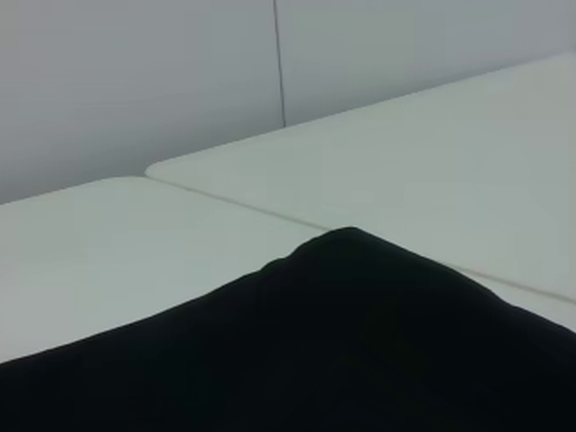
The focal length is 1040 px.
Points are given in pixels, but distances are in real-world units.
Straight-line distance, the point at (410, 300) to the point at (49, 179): 43 cm.
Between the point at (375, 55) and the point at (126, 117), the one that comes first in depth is the point at (126, 117).
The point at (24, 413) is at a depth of 43 cm.
